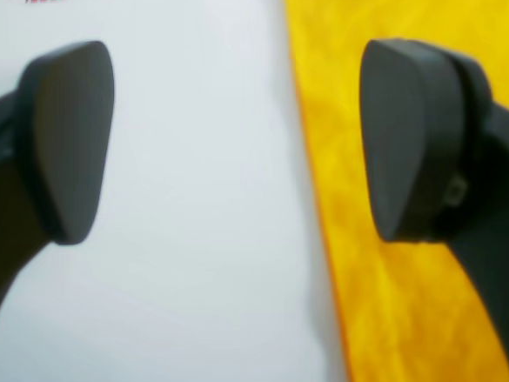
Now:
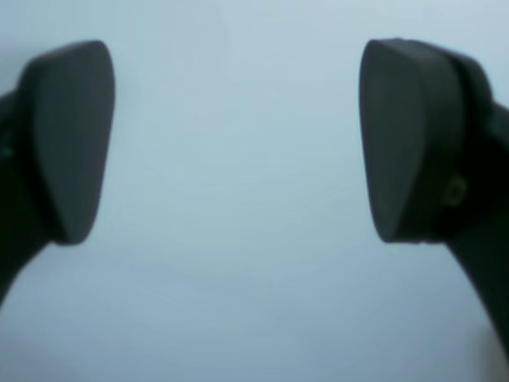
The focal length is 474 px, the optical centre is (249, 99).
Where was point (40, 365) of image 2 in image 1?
[54, 360]
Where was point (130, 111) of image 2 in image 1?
[127, 131]
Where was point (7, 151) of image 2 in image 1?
on the gripper
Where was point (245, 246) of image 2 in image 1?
[231, 249]
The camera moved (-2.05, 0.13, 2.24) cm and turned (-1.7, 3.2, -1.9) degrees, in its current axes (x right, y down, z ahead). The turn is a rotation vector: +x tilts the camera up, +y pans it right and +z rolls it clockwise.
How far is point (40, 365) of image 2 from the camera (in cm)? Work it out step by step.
Same point in image 1: (54, 360)
Lens distortion: small
With the camera's turn undone = (54, 360) rotated by (1.7, -3.2, 1.9) degrees = (17, 341)
Disparity in y = 341 - 365 = -24 px
Pixels from centre = 341 - 99 = 242 px
Depth = (focal length * move down - pixels from centre * move ahead) / disparity = (474 * 0.13 - 242 * 2.24) / (-24) = (61.62 - 542.08) / (-24) = -480.46 / (-24) = 20.0 cm
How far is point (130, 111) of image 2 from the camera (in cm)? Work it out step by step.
Same point in image 1: (127, 131)
Lens distortion: small
With the camera's turn undone = (127, 131) rotated by (1.7, -3.2, 1.9) degrees = (98, 113)
Disparity in x = 98 - 130 = -32 px
Pixels from centre = 98 - 249 = -151 px
Depth = (focal length * move right - pixels from centre * move ahead) / disparity = (474 * (-2.05) - (-151) * 2.24) / (-32) = (-971.7 - (-338.24)) / (-32) = -633.46 / (-32) = 19.8 cm
